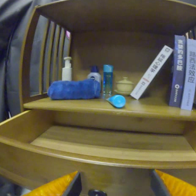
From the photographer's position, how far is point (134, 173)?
11.9 centimetres

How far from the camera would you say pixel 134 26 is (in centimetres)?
53.7

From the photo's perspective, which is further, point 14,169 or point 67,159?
point 14,169

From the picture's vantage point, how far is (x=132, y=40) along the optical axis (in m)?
0.612

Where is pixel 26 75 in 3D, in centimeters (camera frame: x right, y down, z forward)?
(-21.7, -8.5, 37.9)

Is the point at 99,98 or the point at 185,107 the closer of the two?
the point at 185,107

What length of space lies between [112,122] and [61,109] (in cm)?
18.7

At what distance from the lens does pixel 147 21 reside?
0.463 metres

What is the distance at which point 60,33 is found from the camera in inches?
21.48

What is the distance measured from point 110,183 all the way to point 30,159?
0.106 m

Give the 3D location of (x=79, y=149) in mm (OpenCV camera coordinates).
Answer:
(-53, 154, 347)

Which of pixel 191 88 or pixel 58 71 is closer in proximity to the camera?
pixel 191 88

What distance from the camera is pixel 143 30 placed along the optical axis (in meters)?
0.575

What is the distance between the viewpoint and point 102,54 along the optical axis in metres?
0.653

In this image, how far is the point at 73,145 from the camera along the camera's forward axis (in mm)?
366

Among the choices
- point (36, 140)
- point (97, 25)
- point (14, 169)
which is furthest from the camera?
point (97, 25)

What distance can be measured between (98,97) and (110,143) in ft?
0.599

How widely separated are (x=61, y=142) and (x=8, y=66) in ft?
2.063

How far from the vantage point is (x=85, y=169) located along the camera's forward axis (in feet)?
0.425

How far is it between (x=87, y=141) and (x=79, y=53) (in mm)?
506

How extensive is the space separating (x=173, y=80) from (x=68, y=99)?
33.5 cm

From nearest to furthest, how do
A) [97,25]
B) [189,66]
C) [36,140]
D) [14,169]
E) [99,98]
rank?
[14,169], [189,66], [36,140], [99,98], [97,25]

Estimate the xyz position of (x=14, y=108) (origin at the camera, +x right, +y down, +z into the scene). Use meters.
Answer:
(-0.488, 0.048, 0.701)
